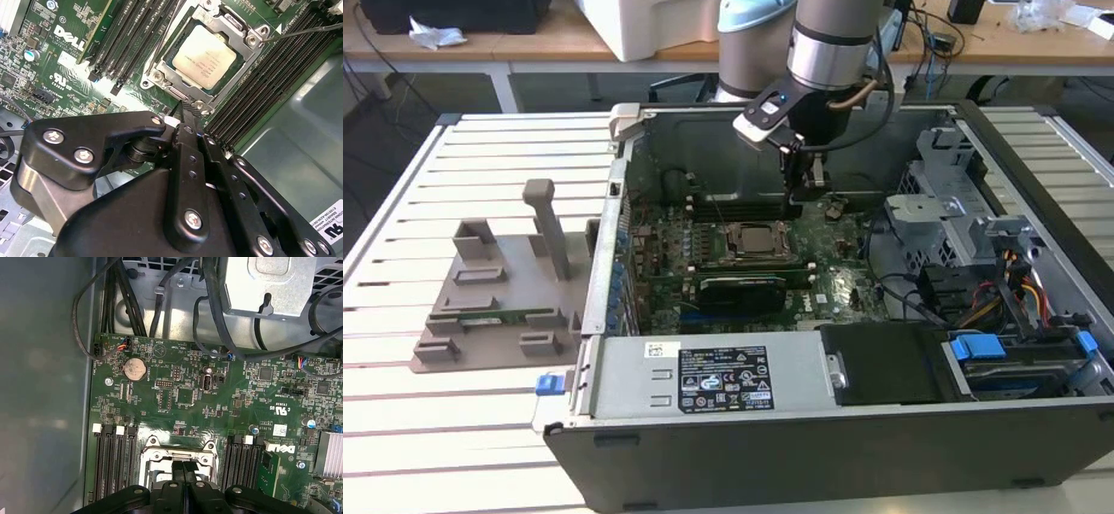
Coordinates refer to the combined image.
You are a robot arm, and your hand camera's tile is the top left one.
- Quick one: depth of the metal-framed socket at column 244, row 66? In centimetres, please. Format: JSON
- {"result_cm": 18.8}
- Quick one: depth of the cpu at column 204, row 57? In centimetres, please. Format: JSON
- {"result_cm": 17.8}
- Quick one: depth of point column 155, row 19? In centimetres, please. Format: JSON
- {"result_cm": 17.0}
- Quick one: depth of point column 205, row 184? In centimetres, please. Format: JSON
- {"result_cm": 8.3}
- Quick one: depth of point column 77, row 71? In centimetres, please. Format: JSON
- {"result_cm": 18.8}
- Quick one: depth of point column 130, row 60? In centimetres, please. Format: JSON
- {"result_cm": 18.4}
